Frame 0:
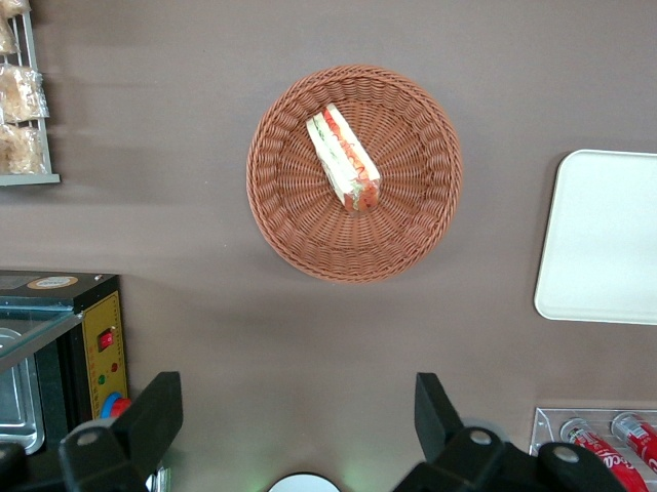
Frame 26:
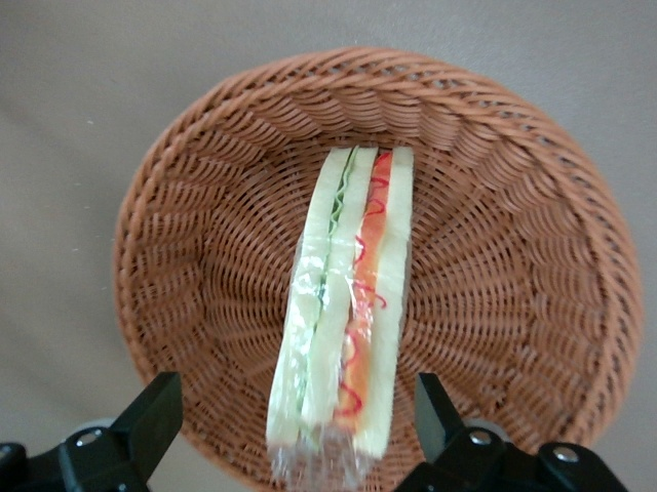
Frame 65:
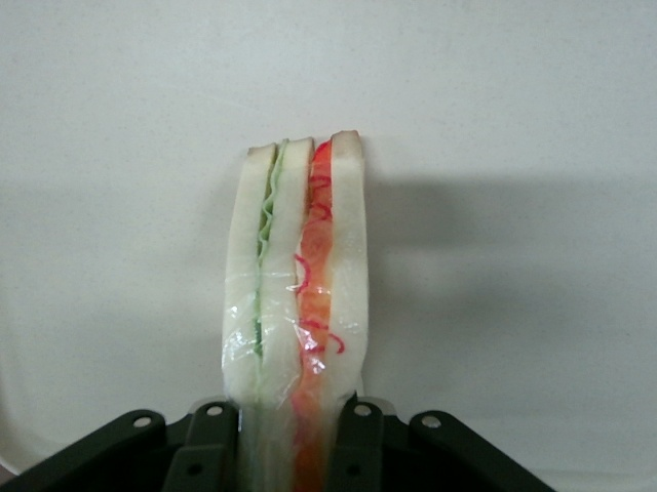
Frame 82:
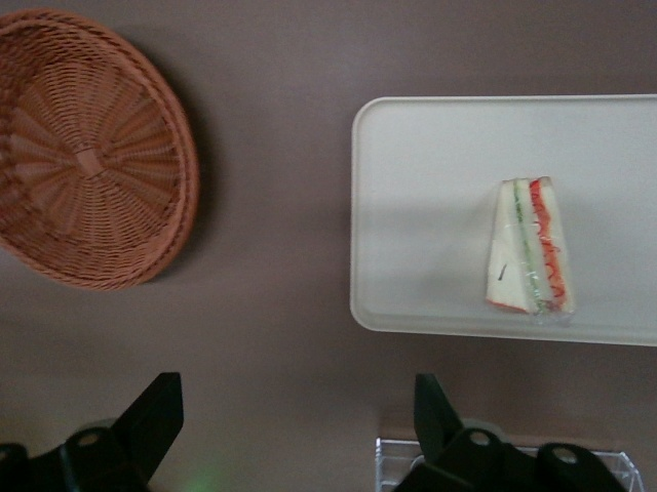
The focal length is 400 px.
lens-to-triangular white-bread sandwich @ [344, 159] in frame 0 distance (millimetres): 485
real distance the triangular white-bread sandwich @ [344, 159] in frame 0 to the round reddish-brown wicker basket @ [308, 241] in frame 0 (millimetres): 156
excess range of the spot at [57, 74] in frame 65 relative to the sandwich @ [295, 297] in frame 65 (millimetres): 42
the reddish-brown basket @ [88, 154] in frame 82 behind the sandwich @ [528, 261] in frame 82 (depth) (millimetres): 68
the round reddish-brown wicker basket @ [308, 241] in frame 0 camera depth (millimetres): 596
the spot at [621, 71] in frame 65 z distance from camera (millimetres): 157
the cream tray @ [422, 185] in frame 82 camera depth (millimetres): 432
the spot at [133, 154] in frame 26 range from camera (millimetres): 273
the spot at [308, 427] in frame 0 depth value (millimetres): 689
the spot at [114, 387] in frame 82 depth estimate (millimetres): 580
